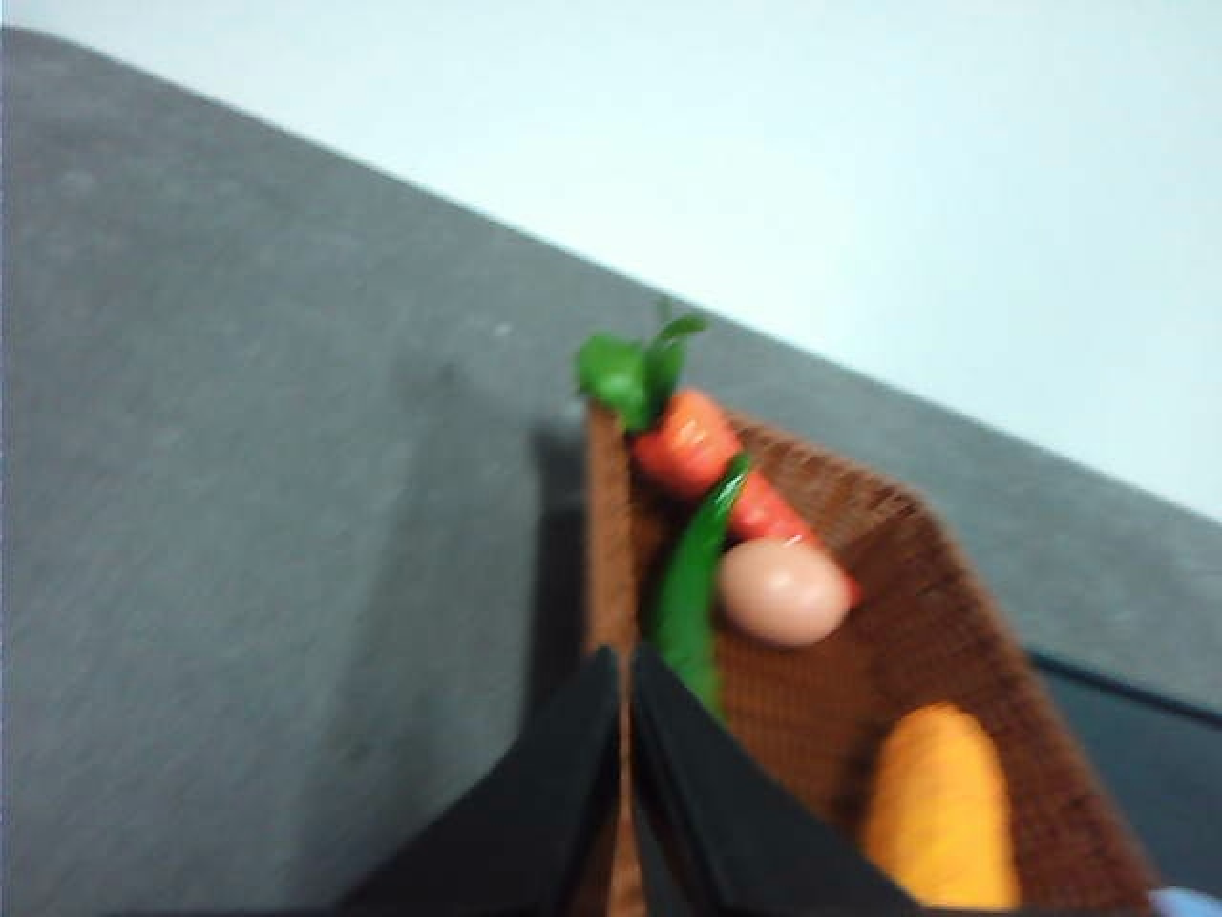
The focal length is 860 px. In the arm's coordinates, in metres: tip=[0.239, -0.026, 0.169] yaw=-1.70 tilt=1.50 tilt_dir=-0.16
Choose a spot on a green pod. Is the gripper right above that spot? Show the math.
Green pod: pixel (688, 575)
Spot straight below the gripper: below the picture
Error right in the picture ≈ 0.069 m
Error up in the picture ≈ 0.201 m
Picture right, in the arm's axes = (cos(yaw), sin(yaw)) = (cos(-1.70), sin(-1.70)) = (-0.129, -0.992)
Picture up, in the arm's axes = (-sin(yaw), cos(yaw)) = (0.992, -0.129)
Move = error right × picture right + error up × picture up = 0.069 × (-0.129, -0.992) + 0.201 × (0.992, -0.129) = (0.190, -0.094) m
New position = tip + move = (0.239, -0.026) + (0.190, -0.094) = (0.429, -0.120) m
Length of the move = √(0.190² + (-0.094)²) = 0.212 m
Lined up (within 0.02 m)? 0.212 ≥ 0.02, so no
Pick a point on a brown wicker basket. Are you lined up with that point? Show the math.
Brown wicker basket: pixel (955, 575)
Spot straight below the gripper: below the picture
Error right in the picture ≈ 0.202 m
Error up in the picture ≈ 0.252 m
Picture right, in the arm's axes = (cos(yaw), sin(yaw)) = (cos(-1.70), sin(-1.70)) = (-0.129, -0.992)
Picture up, in the arm's axes = (-sin(yaw), cos(yaw)) = (0.992, -0.129)
Move = error right × picture right + error up × picture up = 0.202 × (-0.129, -0.992) + 0.252 × (0.992, -0.129) = (0.224, -0.233) m
New position = tip + move = (0.239, -0.026) + (0.224, -0.233) = (0.463, -0.259) m
Length of the move = √(0.224² + (-0.233)²) = 0.323 m
Lined up (within 0.02 m)? 0.323 ≥ 0.02, so no
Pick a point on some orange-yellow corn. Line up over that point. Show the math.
Orange-yellow corn: pixel (940, 805)
Spot straight below the gripper: below the picture
Error right in the picture ≈ 0.149 m
Error up in the picture ≈ 0.109 m
Picture right, in the arm's axes = (cos(yaw), sin(yaw)) = (cos(-1.70), sin(-1.70)) = (-0.129, -0.992)
Picture up, in the arm's axes = (-sin(yaw), cos(yaw)) = (0.992, -0.129)
Move = error right × picture right + error up × picture up = 0.149 × (-0.129, -0.992) + 0.109 × (0.992, -0.129) = (0.089, -0.162) m
New position = tip + move = (0.239, -0.026) + (0.089, -0.162) = (0.328, -0.188) m
Length of the move = √(0.089² + (-0.162)²) = 0.185 m
Lined up to begin with (within 0.02 m)? 0.185 ≥ 0.02, so no
